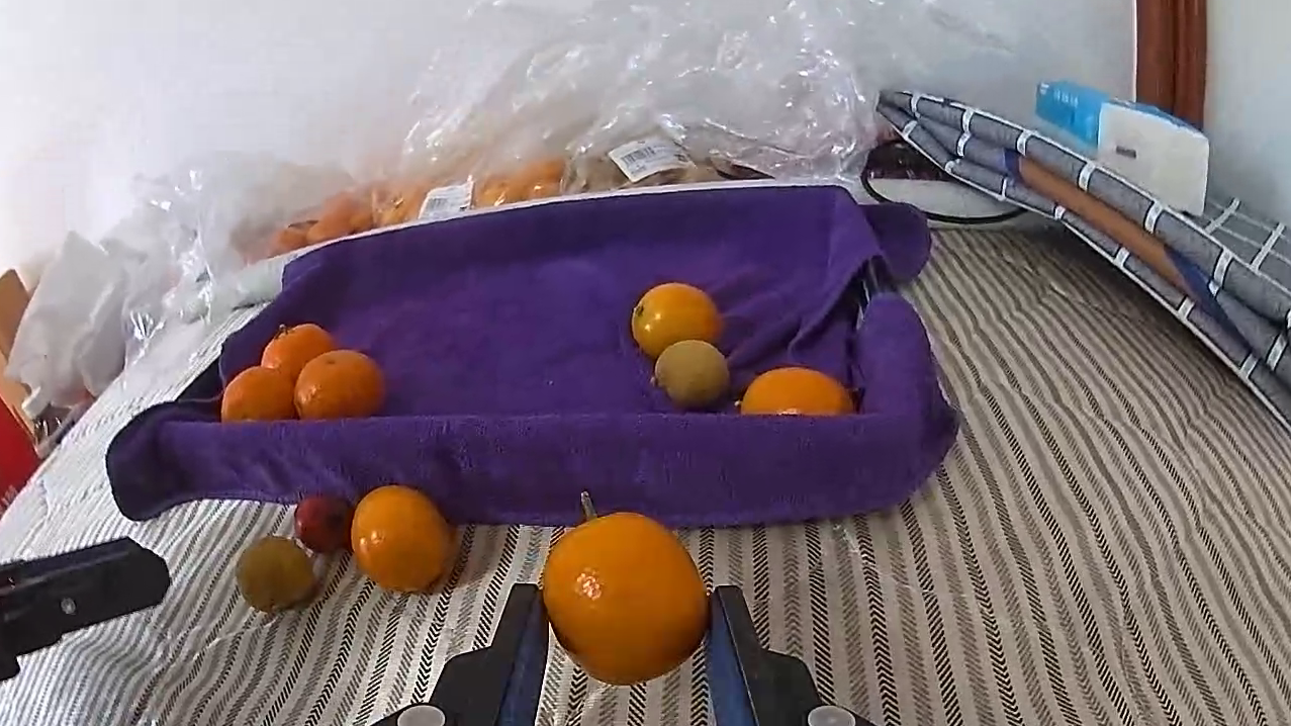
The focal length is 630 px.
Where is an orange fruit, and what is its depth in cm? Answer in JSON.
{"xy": [624, 596], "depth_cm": 10.6}
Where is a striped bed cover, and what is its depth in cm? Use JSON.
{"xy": [1068, 617], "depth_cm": 13.7}
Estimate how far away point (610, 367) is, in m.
0.257
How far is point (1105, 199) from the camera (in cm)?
21.9
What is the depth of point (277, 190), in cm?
42.8
